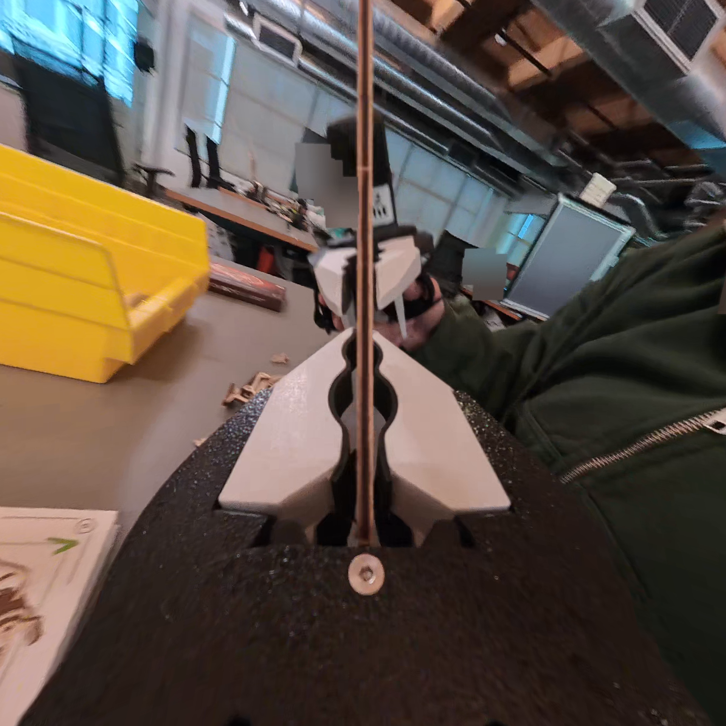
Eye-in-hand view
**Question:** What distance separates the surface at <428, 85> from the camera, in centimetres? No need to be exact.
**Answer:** ~439 centimetres

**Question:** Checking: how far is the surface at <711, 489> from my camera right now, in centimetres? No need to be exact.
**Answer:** ~16 centimetres

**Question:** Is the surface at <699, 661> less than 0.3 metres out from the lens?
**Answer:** yep

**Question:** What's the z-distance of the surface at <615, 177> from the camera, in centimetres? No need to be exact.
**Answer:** ~480 centimetres

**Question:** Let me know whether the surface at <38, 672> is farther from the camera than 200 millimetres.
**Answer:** nope

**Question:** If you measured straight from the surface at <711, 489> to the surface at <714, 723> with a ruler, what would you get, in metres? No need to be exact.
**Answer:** ~0.10 metres

